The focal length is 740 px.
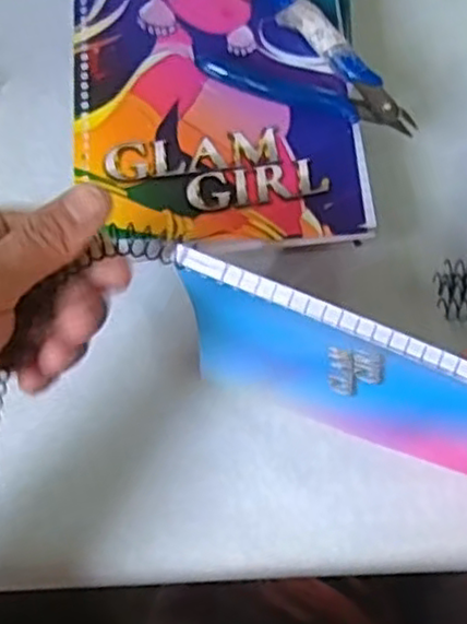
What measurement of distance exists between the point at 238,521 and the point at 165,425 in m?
0.065

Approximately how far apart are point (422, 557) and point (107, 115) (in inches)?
10.99

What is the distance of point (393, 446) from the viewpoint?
0.380m

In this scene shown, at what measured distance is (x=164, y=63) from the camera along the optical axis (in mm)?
414

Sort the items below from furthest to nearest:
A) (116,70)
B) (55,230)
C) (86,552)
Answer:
(116,70) > (86,552) > (55,230)

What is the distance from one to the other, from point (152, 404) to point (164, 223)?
0.097 meters

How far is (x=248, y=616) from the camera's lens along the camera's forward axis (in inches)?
18.25

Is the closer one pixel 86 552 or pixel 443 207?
pixel 86 552

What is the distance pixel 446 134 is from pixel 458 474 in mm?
210

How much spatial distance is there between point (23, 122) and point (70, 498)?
230mm

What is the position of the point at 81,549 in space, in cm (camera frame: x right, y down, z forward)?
(-7.7, 12.0, 37.0)

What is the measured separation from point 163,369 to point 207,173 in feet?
0.350

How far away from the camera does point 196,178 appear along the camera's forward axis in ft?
1.270

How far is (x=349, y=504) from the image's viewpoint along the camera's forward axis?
1.216ft

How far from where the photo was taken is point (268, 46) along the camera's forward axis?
42.3 cm

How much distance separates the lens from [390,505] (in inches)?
14.56

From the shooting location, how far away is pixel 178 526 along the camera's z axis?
37.0 cm

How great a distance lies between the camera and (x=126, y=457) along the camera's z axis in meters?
0.388

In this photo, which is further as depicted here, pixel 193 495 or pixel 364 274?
pixel 364 274

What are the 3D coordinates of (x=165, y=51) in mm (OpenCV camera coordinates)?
(-36, -140, 417)

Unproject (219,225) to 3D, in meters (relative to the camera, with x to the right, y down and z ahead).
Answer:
(-0.006, -0.042, 0.376)

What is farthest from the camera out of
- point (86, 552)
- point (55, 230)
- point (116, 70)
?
point (116, 70)

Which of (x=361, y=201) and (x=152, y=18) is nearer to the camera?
(x=361, y=201)
